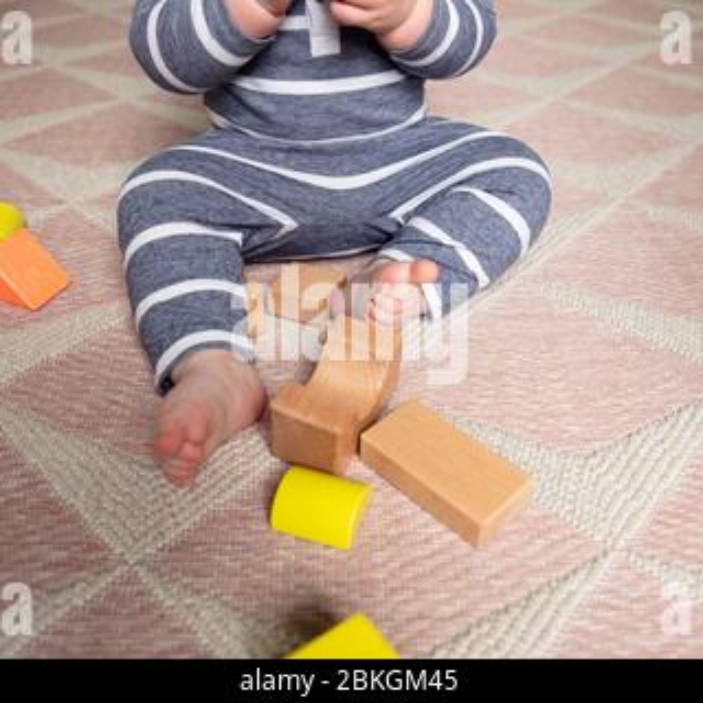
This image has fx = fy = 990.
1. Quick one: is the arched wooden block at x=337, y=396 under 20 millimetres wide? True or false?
False
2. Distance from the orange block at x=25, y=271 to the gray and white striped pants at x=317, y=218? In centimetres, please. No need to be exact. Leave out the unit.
20
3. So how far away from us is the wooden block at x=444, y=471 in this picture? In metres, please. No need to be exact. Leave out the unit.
0.50
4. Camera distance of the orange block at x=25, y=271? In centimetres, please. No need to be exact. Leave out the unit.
65
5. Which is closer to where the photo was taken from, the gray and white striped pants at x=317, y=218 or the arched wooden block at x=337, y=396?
arched wooden block
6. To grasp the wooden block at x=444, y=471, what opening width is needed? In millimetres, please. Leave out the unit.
42
